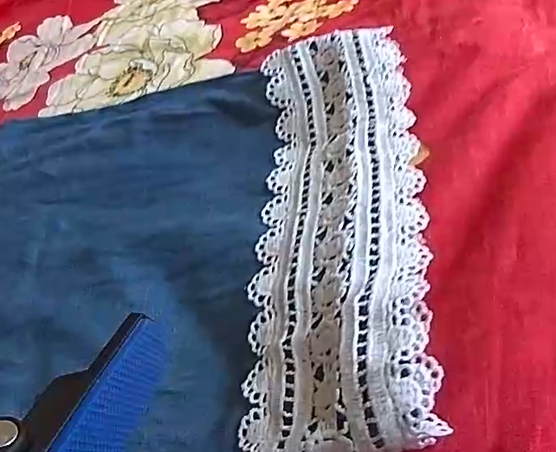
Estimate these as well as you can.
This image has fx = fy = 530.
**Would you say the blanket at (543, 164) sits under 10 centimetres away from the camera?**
no

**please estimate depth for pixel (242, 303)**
roughly 20.4 centimetres

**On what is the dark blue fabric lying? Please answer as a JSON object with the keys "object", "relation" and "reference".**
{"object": "dark blue fabric", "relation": "on", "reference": "red floral cloth"}

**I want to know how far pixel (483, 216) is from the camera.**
roughly 18.9 centimetres

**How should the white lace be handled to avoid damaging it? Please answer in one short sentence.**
It should be held gently, without catching or pulling its open loops.

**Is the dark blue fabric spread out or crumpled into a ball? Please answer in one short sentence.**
The dark blue fabric is spread out.

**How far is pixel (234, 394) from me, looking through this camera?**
roughly 18.1 centimetres

